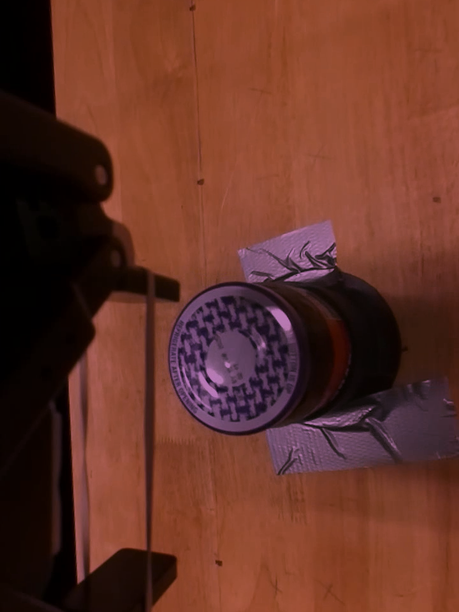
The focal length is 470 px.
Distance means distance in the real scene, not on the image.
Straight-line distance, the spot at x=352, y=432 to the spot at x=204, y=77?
281 mm
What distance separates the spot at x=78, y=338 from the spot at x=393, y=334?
229 mm
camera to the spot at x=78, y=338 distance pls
93 mm
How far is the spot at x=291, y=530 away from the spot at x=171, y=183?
274 mm
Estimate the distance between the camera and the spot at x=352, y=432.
299 mm
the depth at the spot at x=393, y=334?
282 mm
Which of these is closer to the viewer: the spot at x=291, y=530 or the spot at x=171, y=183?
the spot at x=291, y=530
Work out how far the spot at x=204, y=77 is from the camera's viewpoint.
367 mm
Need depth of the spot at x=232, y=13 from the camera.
358 mm
